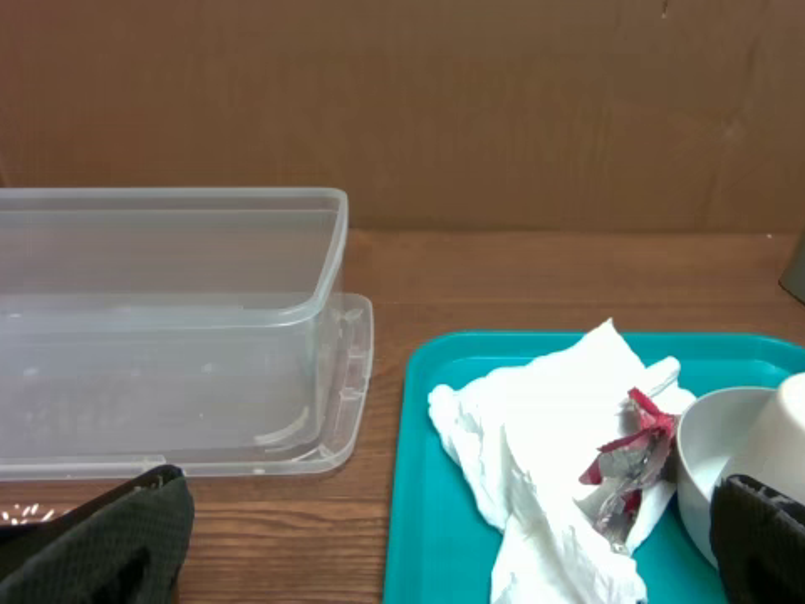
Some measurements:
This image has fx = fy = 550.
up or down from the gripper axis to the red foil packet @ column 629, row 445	down
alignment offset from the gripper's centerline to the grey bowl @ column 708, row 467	right: 14 cm; down: 14 cm
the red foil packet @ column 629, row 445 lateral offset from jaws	right: 10 cm
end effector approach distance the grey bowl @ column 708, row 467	16 cm
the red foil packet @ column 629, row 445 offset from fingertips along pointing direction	17 cm
